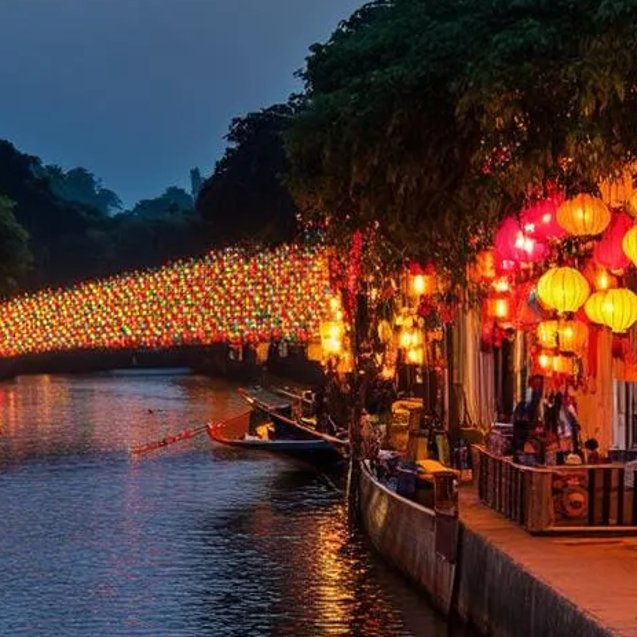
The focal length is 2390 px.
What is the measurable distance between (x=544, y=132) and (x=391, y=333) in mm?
25743

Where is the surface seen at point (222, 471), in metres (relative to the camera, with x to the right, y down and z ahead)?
(-1.97, 3.13, 48.92)

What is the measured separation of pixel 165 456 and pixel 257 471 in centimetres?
503

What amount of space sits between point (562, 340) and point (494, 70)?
6.66 m

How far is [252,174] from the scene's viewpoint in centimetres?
7706

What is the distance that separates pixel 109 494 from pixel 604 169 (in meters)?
22.2

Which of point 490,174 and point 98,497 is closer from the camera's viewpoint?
point 490,174

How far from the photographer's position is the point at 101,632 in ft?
79.7

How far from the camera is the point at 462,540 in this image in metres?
25.4

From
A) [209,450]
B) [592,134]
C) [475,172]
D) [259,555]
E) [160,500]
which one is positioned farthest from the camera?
[209,450]

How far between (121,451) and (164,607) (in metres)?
28.6

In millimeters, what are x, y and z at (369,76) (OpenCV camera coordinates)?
(526, -2520, 25129)

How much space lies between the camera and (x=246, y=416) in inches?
2067

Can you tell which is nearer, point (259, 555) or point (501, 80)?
point (501, 80)

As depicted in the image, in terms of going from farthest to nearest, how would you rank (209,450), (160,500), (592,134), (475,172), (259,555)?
1. (209,450)
2. (160,500)
3. (259,555)
4. (475,172)
5. (592,134)

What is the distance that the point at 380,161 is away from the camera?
25449 millimetres

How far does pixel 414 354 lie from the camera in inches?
1876

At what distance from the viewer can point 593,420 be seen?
3304cm

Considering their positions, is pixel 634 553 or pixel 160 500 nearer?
pixel 634 553

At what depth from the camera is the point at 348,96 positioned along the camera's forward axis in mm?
25312

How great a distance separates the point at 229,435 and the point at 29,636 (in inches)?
1046

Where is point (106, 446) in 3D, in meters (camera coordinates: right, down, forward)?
(-5.07, 3.06, 57.16)

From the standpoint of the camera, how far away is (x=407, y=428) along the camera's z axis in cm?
4066
